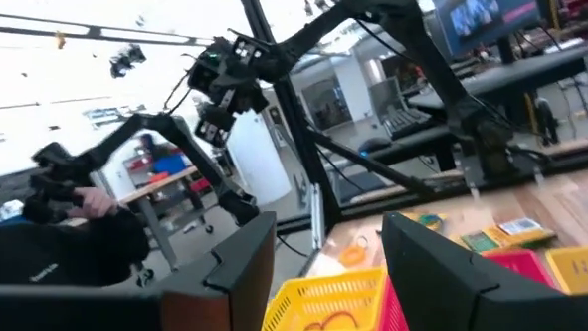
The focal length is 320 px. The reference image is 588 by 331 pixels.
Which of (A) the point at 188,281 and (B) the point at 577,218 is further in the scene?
(B) the point at 577,218

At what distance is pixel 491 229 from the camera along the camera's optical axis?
466 mm

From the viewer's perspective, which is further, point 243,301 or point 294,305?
point 294,305

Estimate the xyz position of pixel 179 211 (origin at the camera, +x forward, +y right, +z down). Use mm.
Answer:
(3985, -1406, 570)

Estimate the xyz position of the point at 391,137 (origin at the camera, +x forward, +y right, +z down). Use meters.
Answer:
(1.112, 0.337, -0.098)

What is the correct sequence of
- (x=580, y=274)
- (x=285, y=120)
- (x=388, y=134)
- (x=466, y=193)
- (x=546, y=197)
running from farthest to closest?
(x=388, y=134), (x=285, y=120), (x=466, y=193), (x=546, y=197), (x=580, y=274)

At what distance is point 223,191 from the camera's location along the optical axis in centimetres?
86.5

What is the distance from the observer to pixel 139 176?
469.9 cm

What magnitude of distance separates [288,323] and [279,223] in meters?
0.449

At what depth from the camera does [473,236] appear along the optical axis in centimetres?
46.7

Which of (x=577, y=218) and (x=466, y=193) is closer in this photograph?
(x=577, y=218)

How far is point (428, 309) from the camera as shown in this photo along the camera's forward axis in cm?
7.5

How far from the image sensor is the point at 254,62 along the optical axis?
55.2cm

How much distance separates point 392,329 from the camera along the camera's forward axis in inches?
12.52

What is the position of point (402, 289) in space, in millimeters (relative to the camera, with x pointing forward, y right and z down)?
(88, 30, 34)

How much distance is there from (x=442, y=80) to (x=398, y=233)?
1.907ft

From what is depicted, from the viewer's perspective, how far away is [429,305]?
0.074 meters

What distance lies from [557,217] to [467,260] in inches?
20.33

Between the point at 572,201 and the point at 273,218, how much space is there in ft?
1.876

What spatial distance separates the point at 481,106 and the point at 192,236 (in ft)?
13.126

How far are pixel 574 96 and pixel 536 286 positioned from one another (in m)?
4.319

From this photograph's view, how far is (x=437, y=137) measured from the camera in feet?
3.253

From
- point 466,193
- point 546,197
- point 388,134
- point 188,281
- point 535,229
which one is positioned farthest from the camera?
point 388,134
